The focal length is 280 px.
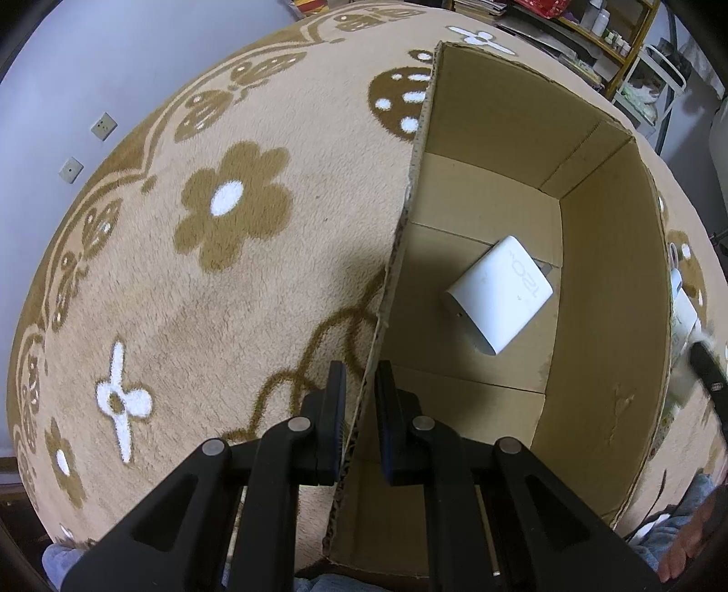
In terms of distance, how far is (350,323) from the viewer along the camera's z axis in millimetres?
184

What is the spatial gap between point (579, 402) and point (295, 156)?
28.0 centimetres

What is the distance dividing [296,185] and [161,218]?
136 mm

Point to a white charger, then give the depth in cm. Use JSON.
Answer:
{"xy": [501, 296], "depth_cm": 15.5}

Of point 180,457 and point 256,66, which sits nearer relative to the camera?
point 180,457

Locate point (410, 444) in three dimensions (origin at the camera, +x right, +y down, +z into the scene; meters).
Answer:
(0.014, 0.042, 0.071)

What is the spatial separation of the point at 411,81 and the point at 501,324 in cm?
24.9

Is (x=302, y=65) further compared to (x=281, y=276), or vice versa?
(x=302, y=65)

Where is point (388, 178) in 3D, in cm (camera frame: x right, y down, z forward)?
(2.2, -9.1, 20.2)

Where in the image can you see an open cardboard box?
(605, 292)

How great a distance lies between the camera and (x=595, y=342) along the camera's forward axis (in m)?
0.130

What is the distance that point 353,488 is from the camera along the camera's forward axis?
15.8cm

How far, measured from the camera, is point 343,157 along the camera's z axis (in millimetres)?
208

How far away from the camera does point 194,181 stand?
214 millimetres

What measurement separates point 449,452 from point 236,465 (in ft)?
0.194

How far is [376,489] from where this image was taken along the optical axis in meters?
0.158

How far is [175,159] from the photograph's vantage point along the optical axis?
226 mm

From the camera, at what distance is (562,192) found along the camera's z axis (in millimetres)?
183

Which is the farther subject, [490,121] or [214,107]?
[214,107]
